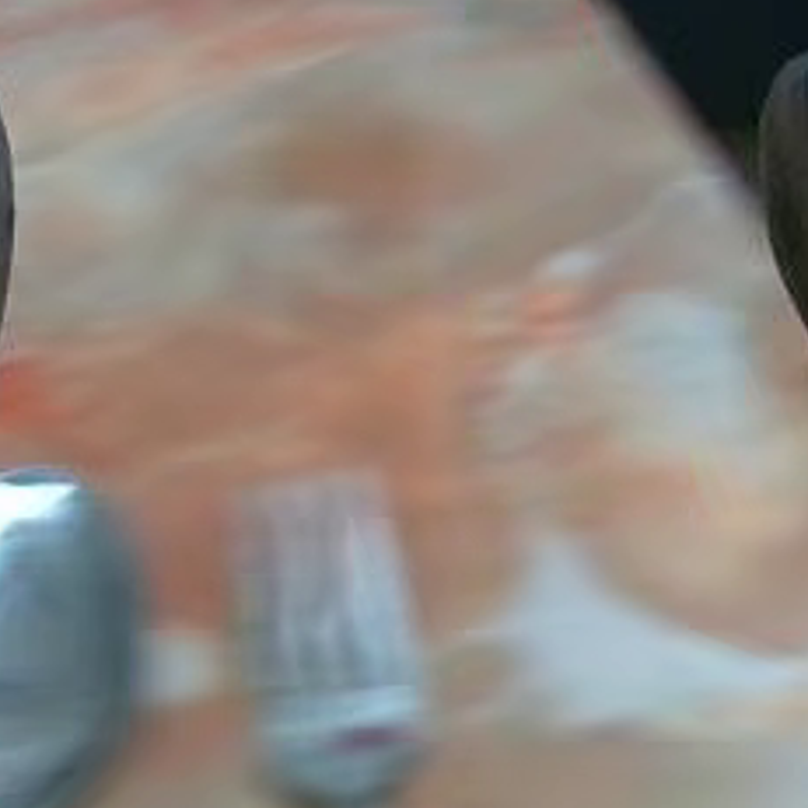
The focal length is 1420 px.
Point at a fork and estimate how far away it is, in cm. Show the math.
Position in the image: (330, 641)
Edge pixels: (262, 730), (427, 703)
Span in pixels = √((427 - 262)² + (730 - 703)²) = 167 px
Physical span ≈ 2.3 cm
Depth = focal length × physical span / span in pixels = 1420 × 2.3 / 167 = 19.6 cm
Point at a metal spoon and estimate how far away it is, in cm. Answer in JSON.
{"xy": [36, 690], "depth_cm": 18.8}
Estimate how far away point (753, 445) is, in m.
0.235
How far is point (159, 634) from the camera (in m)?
0.209
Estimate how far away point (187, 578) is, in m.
0.219
